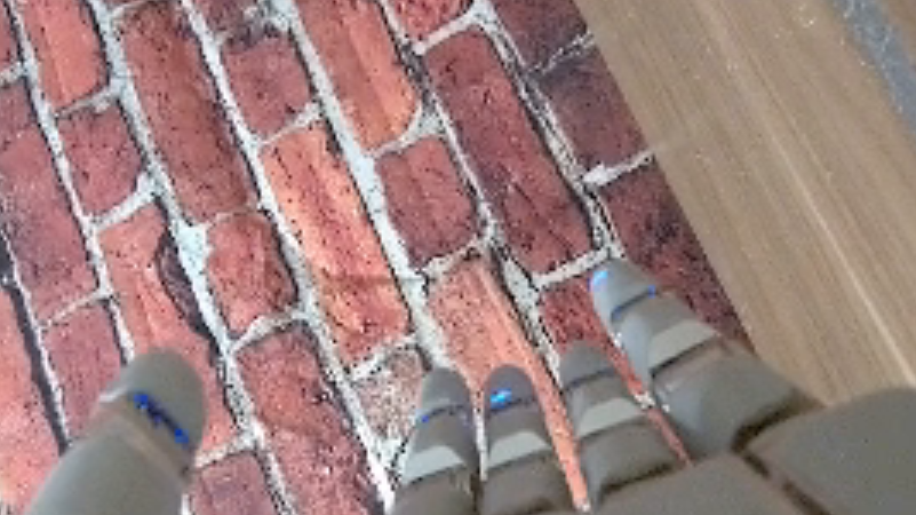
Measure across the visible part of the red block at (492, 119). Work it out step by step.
Real span ~ 17.8 cm
Edge pixels: (451, 37), (563, 261)
Span in the image = sqrt((563 - 451)**2 + (261 - 37)**2) = 250 px
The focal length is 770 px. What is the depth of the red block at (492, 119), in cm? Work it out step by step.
Depth = focal length * real span / span in the image = 770 * 17.8 / 250 = 54.8 cm
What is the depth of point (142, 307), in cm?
57.1
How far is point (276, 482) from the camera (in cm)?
53.5
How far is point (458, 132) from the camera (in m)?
0.56
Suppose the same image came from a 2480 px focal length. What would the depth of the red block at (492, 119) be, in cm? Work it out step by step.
Depth = focal length * real span / span in the image = 2480 * 17.8 / 250 = 176.6 cm
